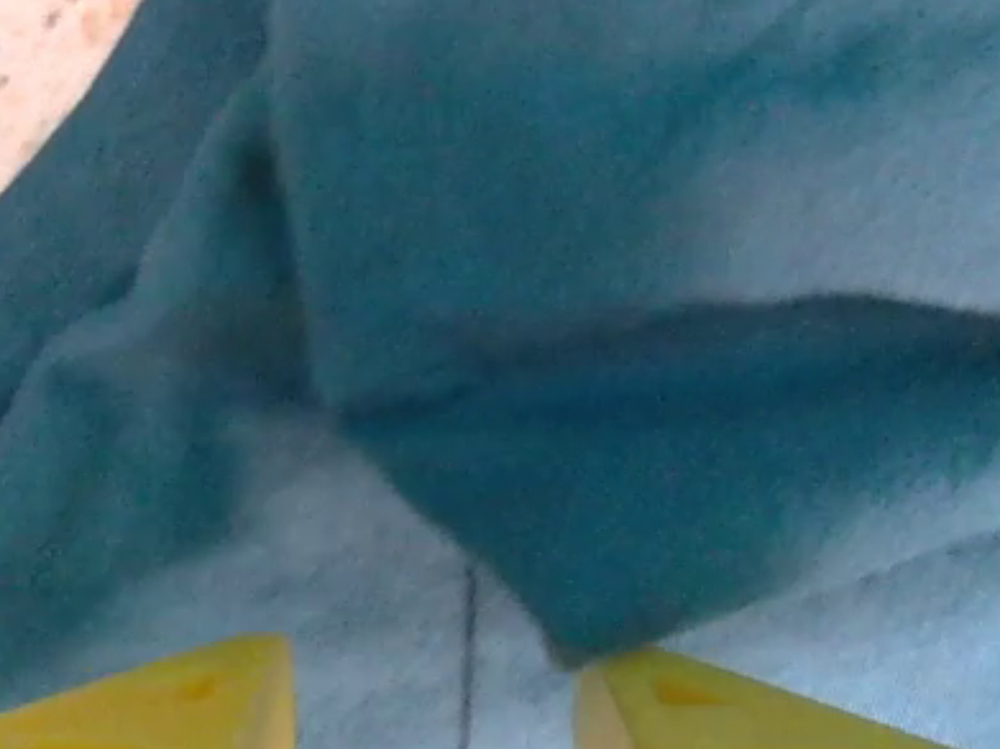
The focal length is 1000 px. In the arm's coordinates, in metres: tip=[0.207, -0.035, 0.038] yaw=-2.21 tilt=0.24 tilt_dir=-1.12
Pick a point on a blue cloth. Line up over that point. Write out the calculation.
Blue cloth: at (632, 195)
Going straight down, the gripper lands at: (411, 570)
Error right in the image ≈ 0.021 m
Error up in the image ≈ 0.044 m
Image right, in the arm's axes = (cos(yaw), sin(yaw)) = (cos(-2.21), sin(-2.21)) = (-0.597, -0.803)
Image up, in the arm's axes = (-sin(yaw), cos(yaw)) = (0.803, -0.597)
Move = error right · image right + error up · image up = 0.021 · (-0.597, -0.803) + 0.044 · (0.803, -0.597) = (0.023, -0.043) m
Target = tip + move = (0.207, -0.035) + (0.023, -0.043) = (0.230, -0.078) m
Length of the move = √(0.023² + (-0.043)²) = 0.049 m
Lined up already (within 0.02 m)? 0.049 ≥ 0.02, so no
